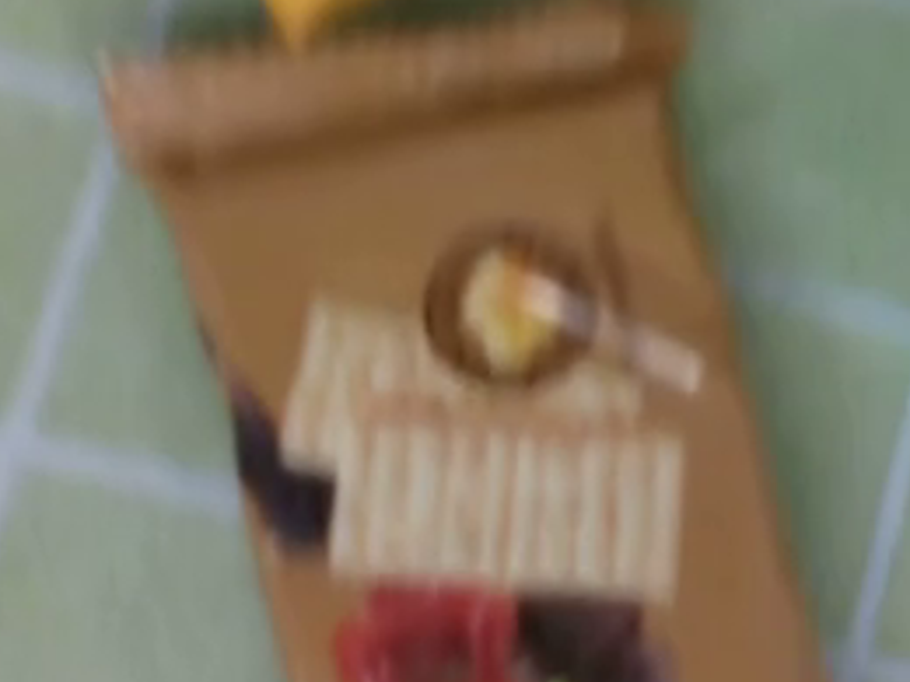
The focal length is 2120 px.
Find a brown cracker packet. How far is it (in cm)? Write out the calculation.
Pixel: (554, 662)
Opposite edges: (266, 598), (768, 483)
Span in pixels = sqrt((768 - 266)^2 + (598 - 483)^2) = 515 px
Real span ≈ 5.2 cm
Depth = focal length * real span / span in pixels = 2120 * 5.2 / 515 = 21.4 cm
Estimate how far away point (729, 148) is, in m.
0.24
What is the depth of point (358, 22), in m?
0.23
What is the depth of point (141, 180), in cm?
21.6
